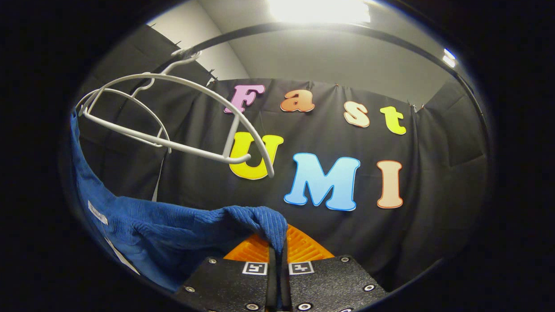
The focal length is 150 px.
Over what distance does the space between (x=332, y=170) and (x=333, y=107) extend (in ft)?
1.54

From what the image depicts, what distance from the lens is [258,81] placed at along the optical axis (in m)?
1.01

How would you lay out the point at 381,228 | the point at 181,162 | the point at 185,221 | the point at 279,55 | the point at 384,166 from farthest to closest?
the point at 279,55
the point at 181,162
the point at 384,166
the point at 381,228
the point at 185,221

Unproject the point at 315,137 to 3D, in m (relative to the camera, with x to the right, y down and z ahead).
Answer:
(0.203, -0.112, 0.749)

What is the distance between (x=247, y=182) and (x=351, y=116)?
0.74 meters

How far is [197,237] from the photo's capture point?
12.6 cm

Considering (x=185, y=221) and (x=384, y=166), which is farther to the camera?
(x=384, y=166)

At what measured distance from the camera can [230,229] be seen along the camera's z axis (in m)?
0.14

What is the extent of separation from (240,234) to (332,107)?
0.90 m

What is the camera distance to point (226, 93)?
101.1 cm

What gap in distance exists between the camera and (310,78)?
2177 millimetres

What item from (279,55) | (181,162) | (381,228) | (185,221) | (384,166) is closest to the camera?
(185,221)

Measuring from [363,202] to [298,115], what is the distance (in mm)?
651

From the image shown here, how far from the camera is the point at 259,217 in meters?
0.12

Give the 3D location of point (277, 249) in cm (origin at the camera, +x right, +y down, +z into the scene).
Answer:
(0.0, 8.4, 9.1)

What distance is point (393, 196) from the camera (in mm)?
489

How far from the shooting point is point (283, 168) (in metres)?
0.70

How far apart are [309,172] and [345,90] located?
0.75 metres

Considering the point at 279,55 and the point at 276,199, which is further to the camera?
the point at 279,55

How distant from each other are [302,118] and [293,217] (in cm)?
62.4

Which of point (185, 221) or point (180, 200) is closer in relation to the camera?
point (185, 221)

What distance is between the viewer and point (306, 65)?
1900 millimetres

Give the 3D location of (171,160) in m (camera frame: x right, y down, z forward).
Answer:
(-0.761, 0.030, 0.823)
